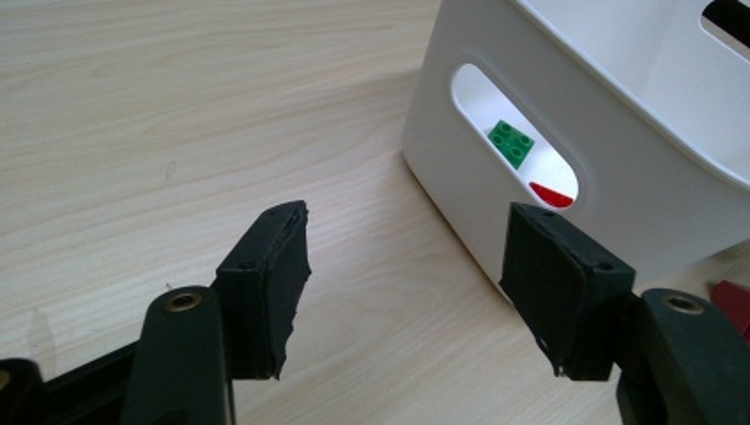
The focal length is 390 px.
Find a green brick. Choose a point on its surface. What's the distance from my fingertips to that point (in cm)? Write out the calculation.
Where the fingertips would meet: at (407, 238), depth ~ 11.4 cm
Green brick: at (513, 144), depth ~ 28.8 cm
Ahead = object depth - fingertip depth = 28.8 - 11.4 = 17.4 cm
Right of the fingertips ~ 9.5 cm
Down from the fingertips ~ -5.9 cm
Straight-line distance = sqrt(ahead**2 + right**2 + down**2) = sqrt(17.4**2 + 9.5**2 + (-5.9)**2) = 20.7 cm
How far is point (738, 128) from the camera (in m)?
0.298
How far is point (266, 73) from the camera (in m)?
0.314
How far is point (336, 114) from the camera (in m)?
0.303
